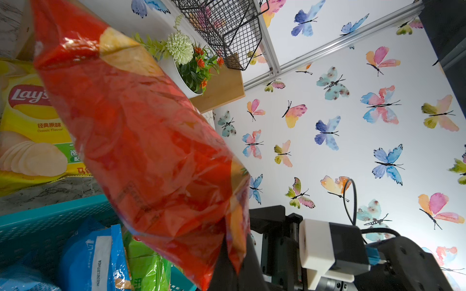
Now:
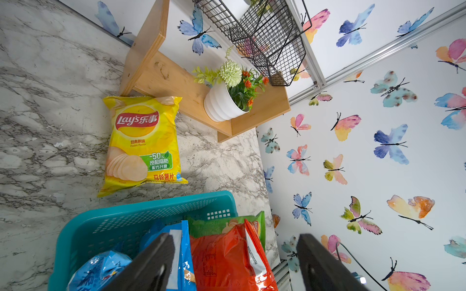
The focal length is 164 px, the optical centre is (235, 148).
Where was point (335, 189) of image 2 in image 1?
[282, 172]
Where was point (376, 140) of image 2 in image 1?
[317, 128]
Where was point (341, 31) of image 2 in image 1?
[295, 20]
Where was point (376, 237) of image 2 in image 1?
[310, 210]
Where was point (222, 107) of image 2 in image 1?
hidden
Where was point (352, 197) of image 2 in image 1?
[295, 178]
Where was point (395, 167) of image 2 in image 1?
[328, 152]
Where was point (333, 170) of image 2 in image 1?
[282, 154]
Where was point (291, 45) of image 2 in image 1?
[248, 26]
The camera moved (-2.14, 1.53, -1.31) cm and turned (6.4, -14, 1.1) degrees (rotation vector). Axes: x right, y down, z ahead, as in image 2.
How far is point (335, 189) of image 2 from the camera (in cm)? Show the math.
In image 1: (282, 172)
Lens distortion: small
Without the rotation = (282, 172) rotated by (-6.4, 14, -1.1) degrees = (332, 194)
Disparity in y = 194 − 189 = 5 px, too small to triangulate
Depth ≈ 73.1 cm
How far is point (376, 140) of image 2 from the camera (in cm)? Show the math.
In image 1: (317, 128)
Lens distortion: small
Without the rotation = (317, 128) rotated by (-6.4, 14, -1.1) degrees = (374, 142)
Disparity in x = 374 − 376 = -2 px, too small to triangulate
Depth ≈ 67.4 cm
